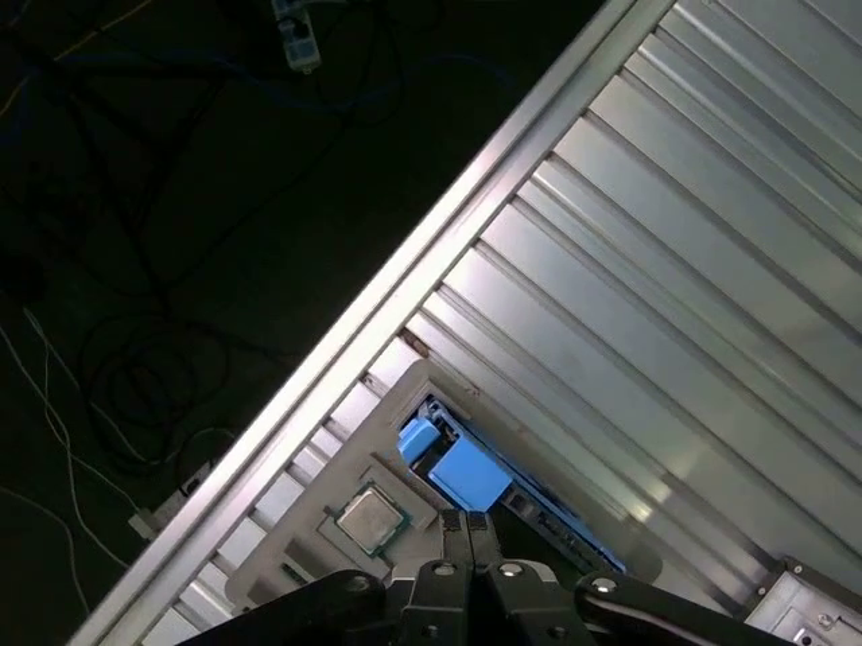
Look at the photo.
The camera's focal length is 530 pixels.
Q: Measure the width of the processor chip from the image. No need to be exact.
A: Approximately 35 mm.
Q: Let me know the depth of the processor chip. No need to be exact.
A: Approximately 338 mm.
